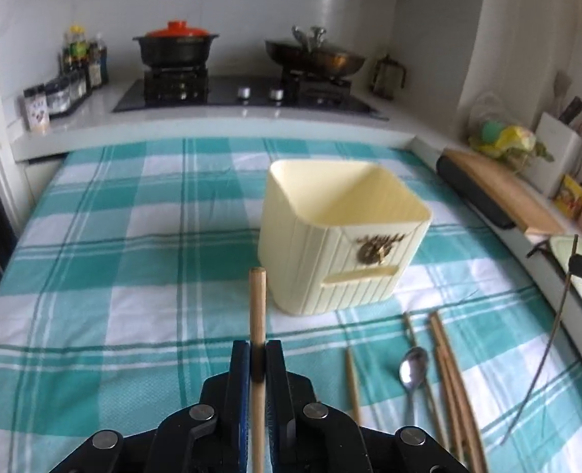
How much deeper does the surface at (477,108) sit in the image than the teal checked tablecloth @ (115,289) (cm)? Number only.
52.4

How much deeper does the surface at (14,424) sit in the image than the wooden chopstick @ (257,305) (cm)? Number only.
3.4

How much deeper does the surface at (82,208) sit in the image than the surface at (358,316) (cm)? Number only.
7.0

Tell me how far into the scene the cream utensil holder @ (338,239) sits, measured from the camera. Measure in cm. Number only.
27.6

When you look at this photo, can you tell me which of the two, the surface at (478,271) or the spoon @ (413,371), is positioned farther away from the camera that took it?
surface at (478,271)

